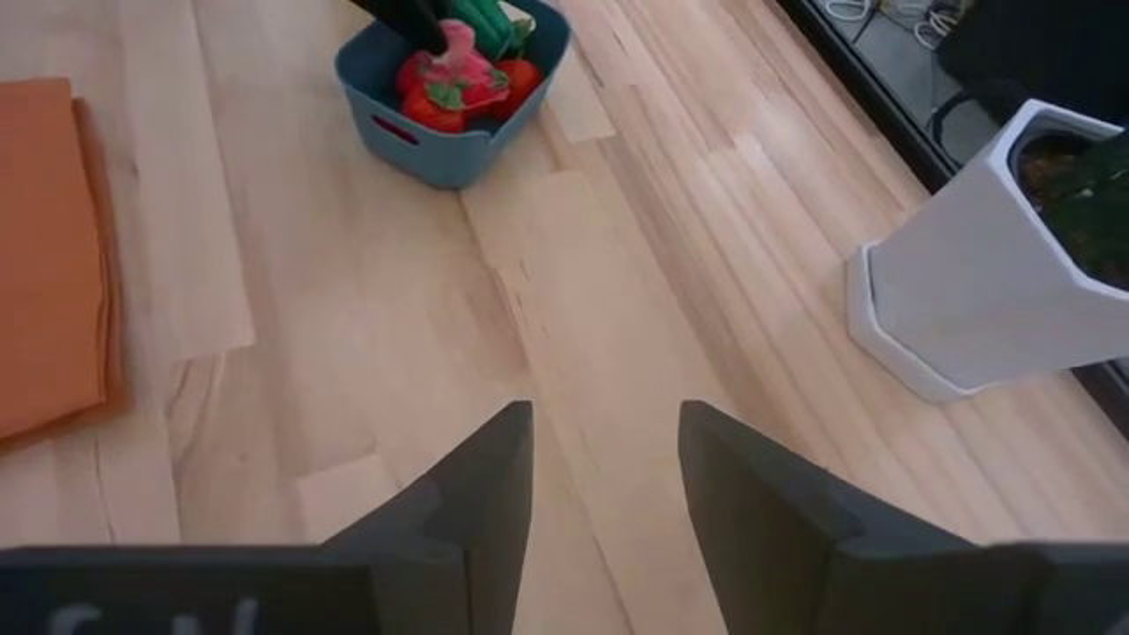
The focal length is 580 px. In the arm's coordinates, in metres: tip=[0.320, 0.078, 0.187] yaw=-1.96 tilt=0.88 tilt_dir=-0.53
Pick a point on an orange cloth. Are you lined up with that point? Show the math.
Orange cloth: at (60, 314)
Going straight down, the gripper lands at: (514, 555)
Offset right in the picture ≈ -0.228 m
Offset up in the picture ≈ 0.101 m
Picture right, in the arm's axes = (cos(yaw), sin(yaw)) = (cos(-1.96), sin(-1.96)) = (-0.379, -0.925)
Picture up, in the arm's axes = (-sin(yaw), cos(yaw)) = (0.925, -0.379)
Move = offset right · picture right + offset up · picture up = -0.228 · (-0.379, -0.925) + 0.101 · (0.925, -0.379) = (0.180, 0.173) m
Target = tip + move = (0.320, 0.078) + (0.180, 0.173) = (0.500, 0.251) m
Length of the move = √(0.180² + 0.173²) = 0.250 m
Lined up (within 0.02 m)? 0.250 ≥ 0.02, so no
